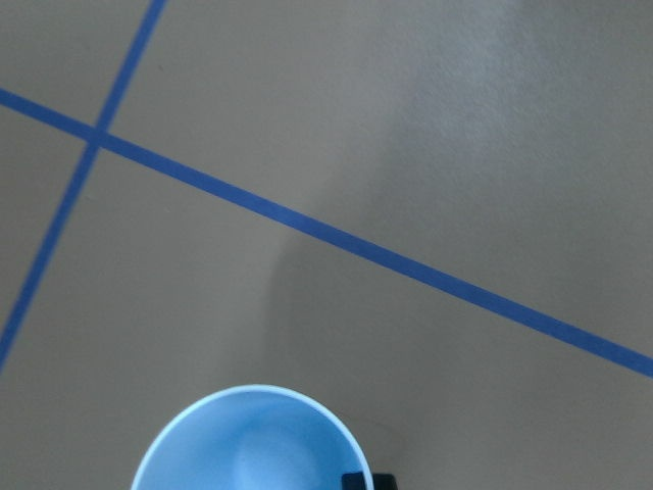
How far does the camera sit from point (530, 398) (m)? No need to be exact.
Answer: 0.26 m
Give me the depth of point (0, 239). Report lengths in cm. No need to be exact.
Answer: 30 cm
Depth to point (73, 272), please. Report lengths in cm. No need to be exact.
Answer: 30 cm
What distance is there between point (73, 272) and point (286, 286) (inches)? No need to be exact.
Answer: 5 in
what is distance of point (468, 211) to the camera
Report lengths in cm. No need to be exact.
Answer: 28 cm
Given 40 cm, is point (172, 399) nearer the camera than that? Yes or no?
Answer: yes
